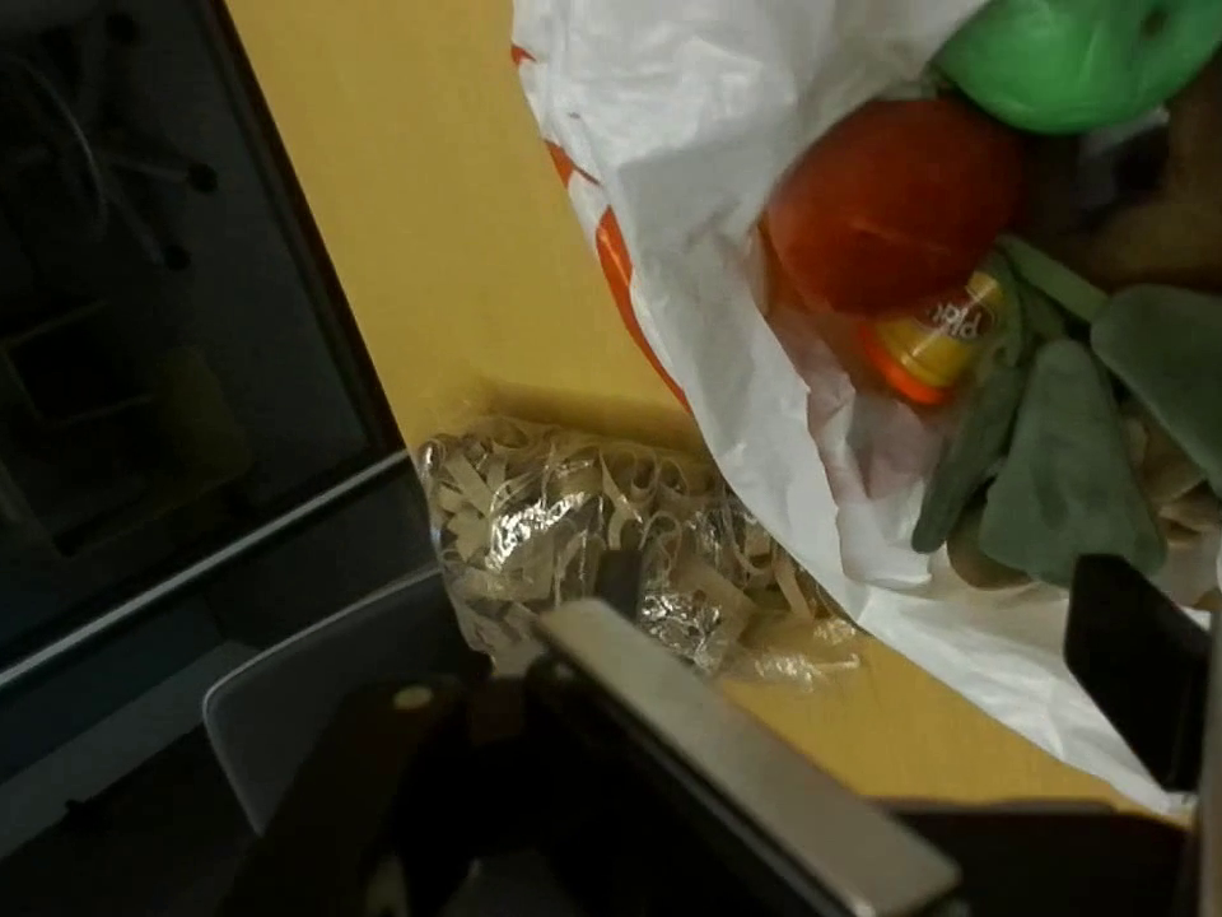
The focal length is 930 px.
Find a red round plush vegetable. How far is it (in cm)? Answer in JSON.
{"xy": [894, 201], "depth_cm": 26.1}
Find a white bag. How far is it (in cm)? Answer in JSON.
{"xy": [685, 91], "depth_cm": 23.1}
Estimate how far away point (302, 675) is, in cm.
78.3
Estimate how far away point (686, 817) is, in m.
0.09
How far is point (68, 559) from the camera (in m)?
2.96
